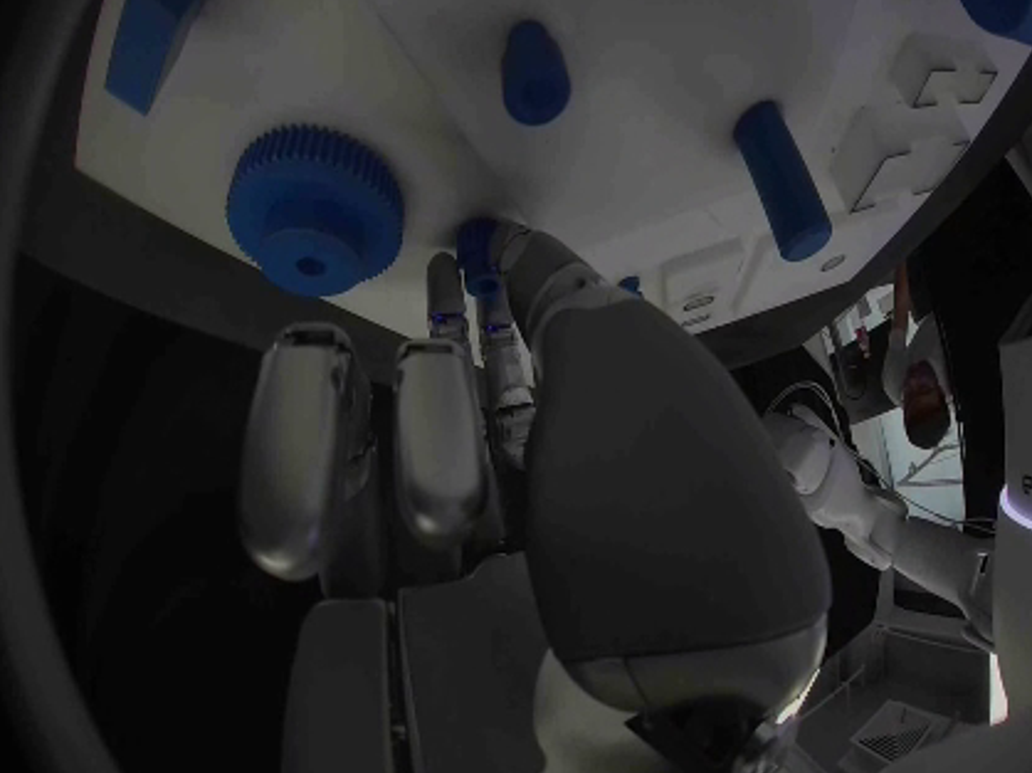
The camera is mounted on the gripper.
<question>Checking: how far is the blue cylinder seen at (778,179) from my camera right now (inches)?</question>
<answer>Close to 3.0 in.</answer>
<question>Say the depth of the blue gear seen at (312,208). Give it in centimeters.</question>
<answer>The camera is 7.4 cm from the blue gear seen at (312,208).</answer>
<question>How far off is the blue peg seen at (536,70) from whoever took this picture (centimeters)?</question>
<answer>About 5.0 cm.</answer>
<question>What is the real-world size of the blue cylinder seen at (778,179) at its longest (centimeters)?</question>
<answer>3.8 cm, roughly.</answer>
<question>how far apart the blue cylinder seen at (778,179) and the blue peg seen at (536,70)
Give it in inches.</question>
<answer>About 2.8 in, straight-line.</answer>
